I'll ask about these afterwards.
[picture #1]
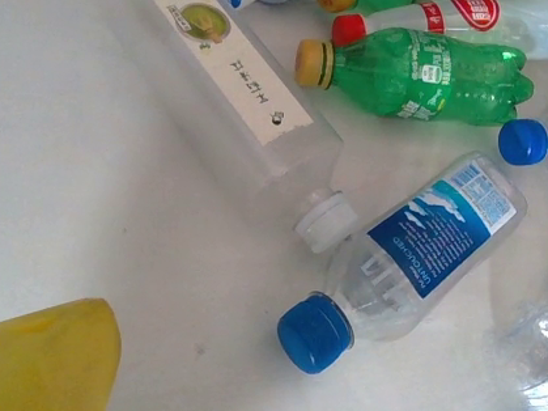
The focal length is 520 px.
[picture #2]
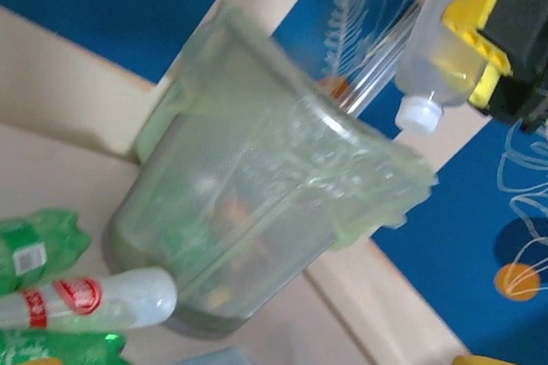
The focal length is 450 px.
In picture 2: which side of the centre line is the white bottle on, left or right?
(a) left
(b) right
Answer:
a
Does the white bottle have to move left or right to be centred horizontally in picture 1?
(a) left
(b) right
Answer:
a
